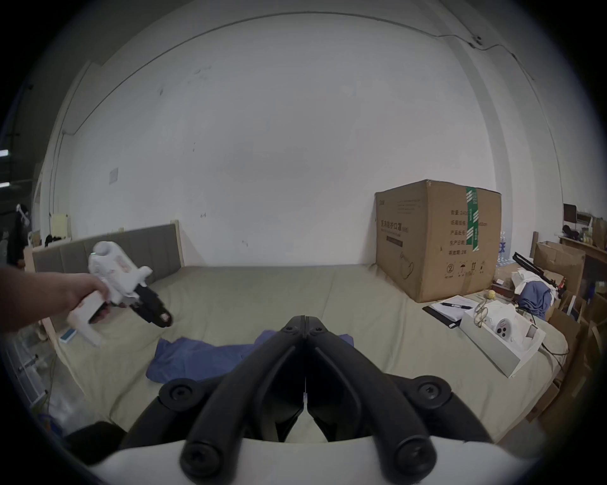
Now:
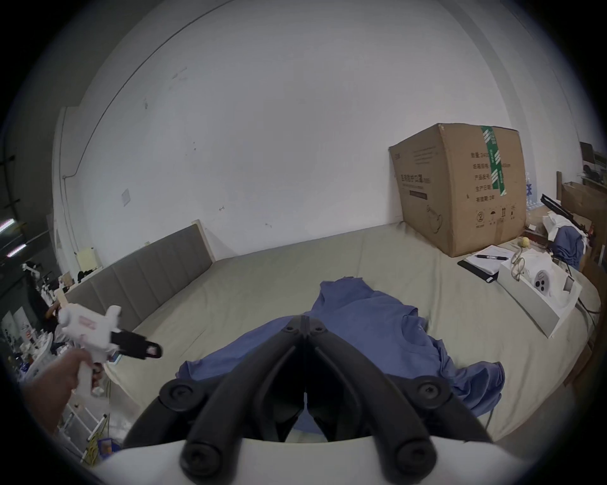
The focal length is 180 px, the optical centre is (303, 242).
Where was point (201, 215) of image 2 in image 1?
[181, 216]
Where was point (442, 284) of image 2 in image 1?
[405, 326]
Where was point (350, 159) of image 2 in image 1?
[336, 196]
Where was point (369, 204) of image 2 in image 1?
[346, 243]
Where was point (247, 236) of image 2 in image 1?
[221, 248]
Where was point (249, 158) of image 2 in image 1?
[242, 174]
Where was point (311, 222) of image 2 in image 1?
[286, 248]
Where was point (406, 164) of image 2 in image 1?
[388, 211]
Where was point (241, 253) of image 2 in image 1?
[211, 264]
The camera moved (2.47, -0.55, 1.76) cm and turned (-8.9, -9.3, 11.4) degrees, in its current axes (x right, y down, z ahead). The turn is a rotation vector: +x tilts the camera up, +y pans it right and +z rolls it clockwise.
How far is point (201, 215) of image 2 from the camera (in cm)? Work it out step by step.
Same point in image 1: (181, 216)
Lens distortion: too large to triangulate
Estimated depth ≈ 132.9 cm
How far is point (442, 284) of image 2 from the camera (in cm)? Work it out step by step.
Same point in image 1: (405, 326)
Lens distortion: too large to triangulate
Estimated depth ≈ 43.2 cm
